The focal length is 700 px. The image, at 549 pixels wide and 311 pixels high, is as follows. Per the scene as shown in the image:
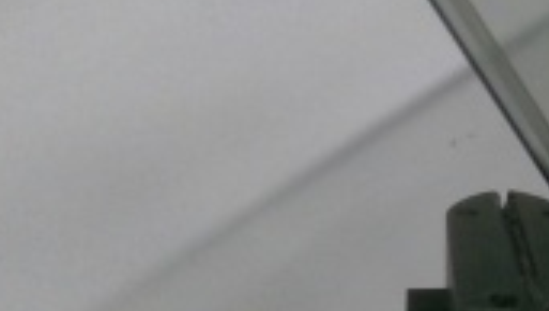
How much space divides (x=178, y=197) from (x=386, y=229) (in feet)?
0.147

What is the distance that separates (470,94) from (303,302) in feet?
0.230

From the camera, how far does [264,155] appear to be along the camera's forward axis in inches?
6.35

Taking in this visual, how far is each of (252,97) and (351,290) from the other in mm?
57

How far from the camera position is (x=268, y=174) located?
15.8cm

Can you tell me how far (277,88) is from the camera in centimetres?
17.4

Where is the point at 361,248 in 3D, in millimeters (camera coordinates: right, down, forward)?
(18, 19, 144)

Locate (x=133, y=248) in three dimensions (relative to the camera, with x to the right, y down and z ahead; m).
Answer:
(-0.027, 0.019, 0.148)

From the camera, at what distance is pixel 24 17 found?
195 mm

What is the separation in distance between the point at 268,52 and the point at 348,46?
0.067 ft

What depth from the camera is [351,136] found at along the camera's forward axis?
0.163 metres

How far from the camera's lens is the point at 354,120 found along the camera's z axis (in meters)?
0.166

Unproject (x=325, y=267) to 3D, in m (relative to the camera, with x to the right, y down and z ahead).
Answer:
(0.011, 0.023, 0.141)

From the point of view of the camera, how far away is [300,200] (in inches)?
6.00

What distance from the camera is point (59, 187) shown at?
159 millimetres

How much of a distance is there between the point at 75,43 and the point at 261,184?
0.211 ft

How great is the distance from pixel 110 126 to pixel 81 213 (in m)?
0.024

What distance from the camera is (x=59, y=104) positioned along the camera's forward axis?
175mm
